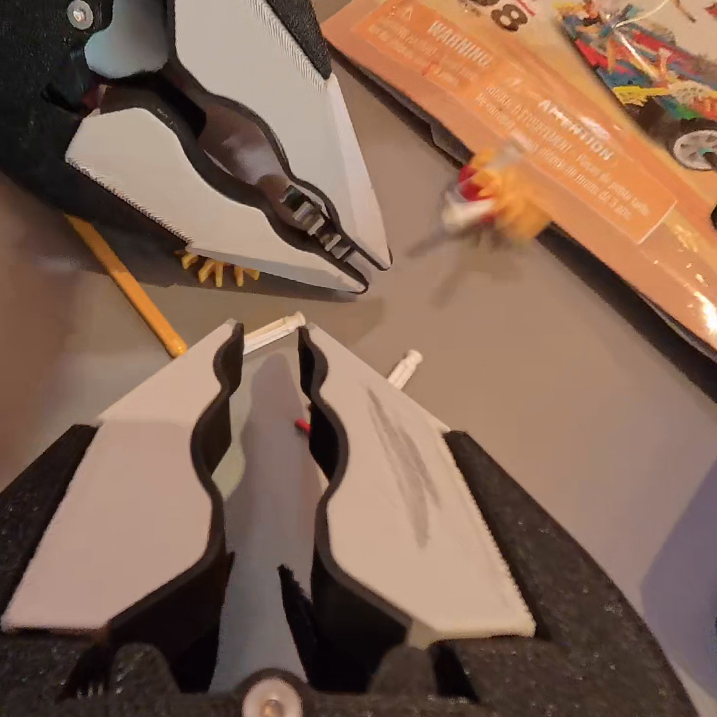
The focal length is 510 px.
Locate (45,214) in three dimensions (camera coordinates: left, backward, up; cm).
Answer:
(11.6, -17.3, 5.3)

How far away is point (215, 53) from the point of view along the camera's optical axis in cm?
12.8

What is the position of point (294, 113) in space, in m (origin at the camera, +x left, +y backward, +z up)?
(0.019, -0.141, 0.066)

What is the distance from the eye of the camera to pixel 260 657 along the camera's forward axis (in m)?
0.147

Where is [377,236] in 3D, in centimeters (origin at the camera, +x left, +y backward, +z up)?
(-0.4, -17.5, 4.0)

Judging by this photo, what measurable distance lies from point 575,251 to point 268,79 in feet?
0.485

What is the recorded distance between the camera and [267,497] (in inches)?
6.43

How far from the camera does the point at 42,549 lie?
64mm

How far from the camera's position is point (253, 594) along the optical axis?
0.152 metres

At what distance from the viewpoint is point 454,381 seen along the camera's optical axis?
0.195 m

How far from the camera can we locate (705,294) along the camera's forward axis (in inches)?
8.36

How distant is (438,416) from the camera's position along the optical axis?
0.189m

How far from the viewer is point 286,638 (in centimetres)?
15.1
